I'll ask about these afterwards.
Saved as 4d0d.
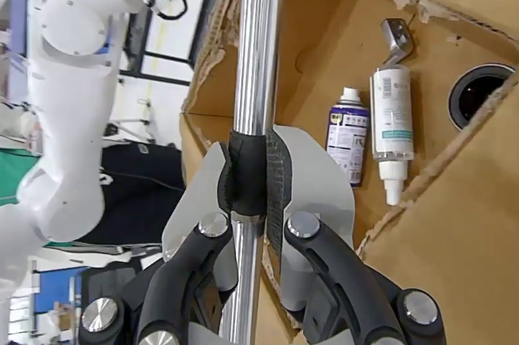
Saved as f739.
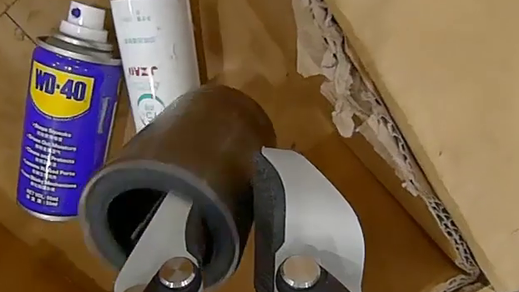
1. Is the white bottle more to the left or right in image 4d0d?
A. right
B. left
A. right
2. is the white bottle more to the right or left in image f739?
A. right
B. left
B. left
